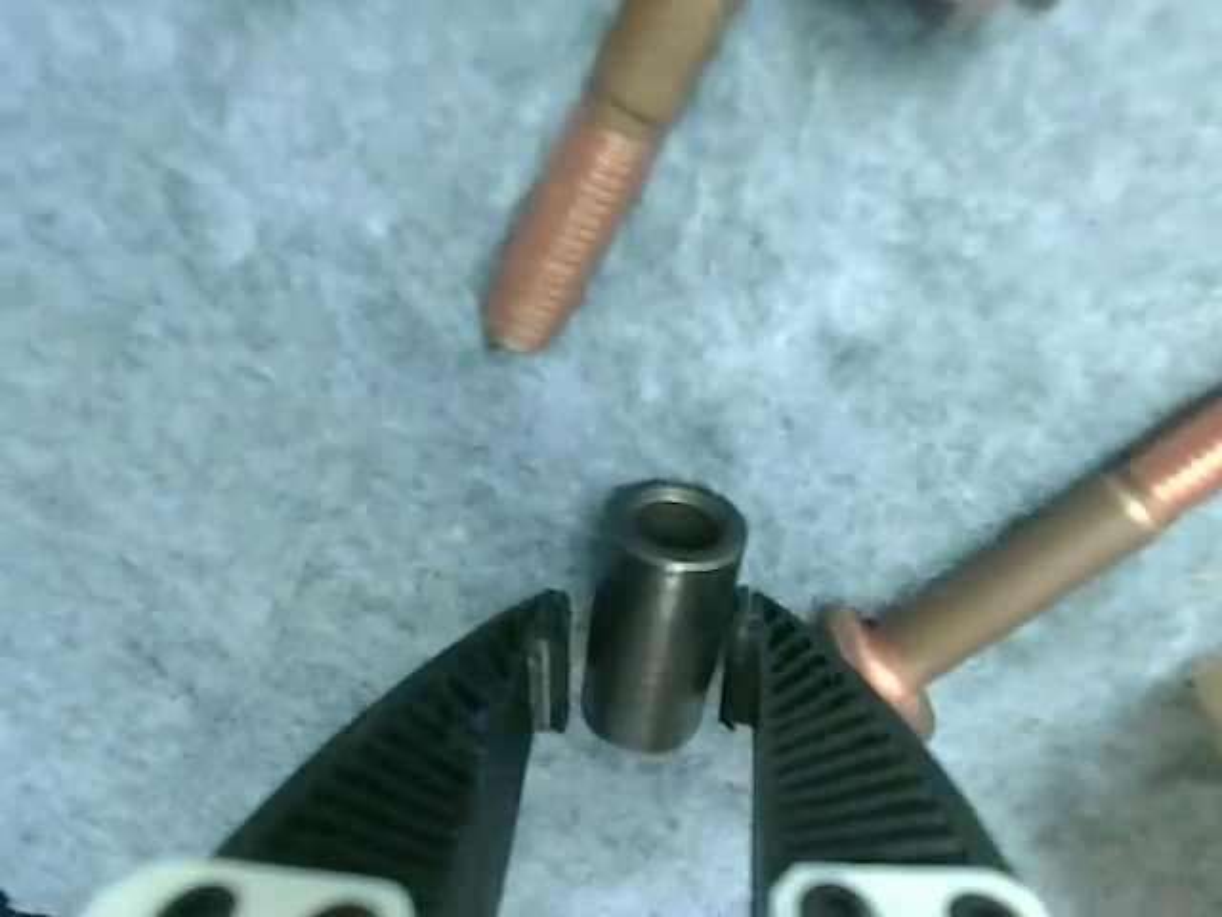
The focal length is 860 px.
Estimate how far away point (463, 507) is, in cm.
11.5
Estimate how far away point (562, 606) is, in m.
0.116
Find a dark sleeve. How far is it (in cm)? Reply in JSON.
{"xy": [659, 612], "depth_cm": 9.9}
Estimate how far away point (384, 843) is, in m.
0.080
